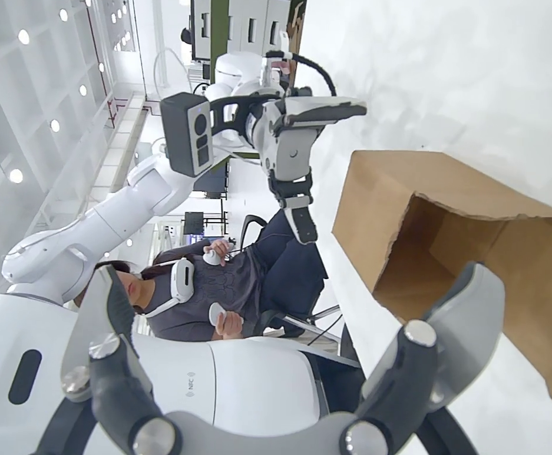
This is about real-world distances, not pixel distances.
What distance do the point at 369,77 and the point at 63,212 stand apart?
6.755m

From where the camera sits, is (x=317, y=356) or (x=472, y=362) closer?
(x=472, y=362)

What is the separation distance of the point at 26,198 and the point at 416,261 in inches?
256.62

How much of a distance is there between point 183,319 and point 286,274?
0.414 m

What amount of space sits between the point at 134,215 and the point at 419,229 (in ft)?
1.586

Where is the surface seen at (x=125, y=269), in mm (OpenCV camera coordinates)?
(-546, 146, 979)

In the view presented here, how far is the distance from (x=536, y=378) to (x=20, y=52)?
6.980 metres

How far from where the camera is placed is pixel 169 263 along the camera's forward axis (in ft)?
3.470

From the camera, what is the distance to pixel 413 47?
0.262 m

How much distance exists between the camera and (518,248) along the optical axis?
17.2cm

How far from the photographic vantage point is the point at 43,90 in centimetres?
507.9

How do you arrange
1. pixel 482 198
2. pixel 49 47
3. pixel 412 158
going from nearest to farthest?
pixel 482 198, pixel 412 158, pixel 49 47

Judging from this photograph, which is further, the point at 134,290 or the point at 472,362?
the point at 134,290

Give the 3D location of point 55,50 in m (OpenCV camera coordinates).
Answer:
(-4.335, -3.505, 5.268)

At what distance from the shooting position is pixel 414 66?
0.262 meters

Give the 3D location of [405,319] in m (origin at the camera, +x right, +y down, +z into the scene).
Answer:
(0.088, 0.062, 0.187)

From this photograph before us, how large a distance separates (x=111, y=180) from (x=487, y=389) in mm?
7288

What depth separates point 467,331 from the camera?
7.2cm

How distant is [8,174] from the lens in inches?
176.24

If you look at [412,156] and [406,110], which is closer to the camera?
[412,156]

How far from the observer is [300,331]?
1085mm

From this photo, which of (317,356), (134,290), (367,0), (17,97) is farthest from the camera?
(17,97)

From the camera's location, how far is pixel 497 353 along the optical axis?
7.23 inches
